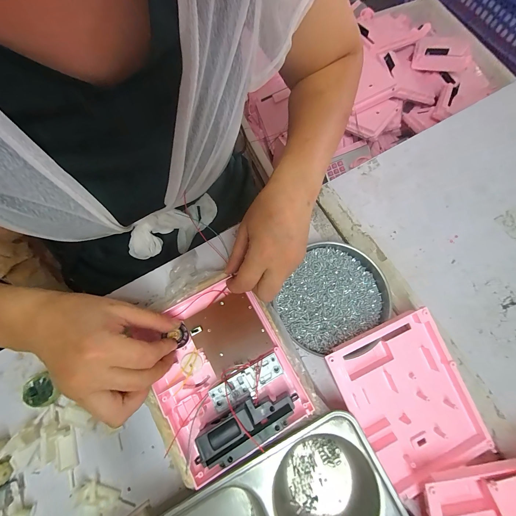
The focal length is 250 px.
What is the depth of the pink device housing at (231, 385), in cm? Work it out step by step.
Endpoints: (173, 305), (255, 452)
Real size ≈ 17.1 cm
Apparent size = √((255 − 173)² + (452 − 305)²) = 168 px
Distance from the camera = focal length × real size / apparent size = 250 × 17.1 / 168 = 25.4 cm
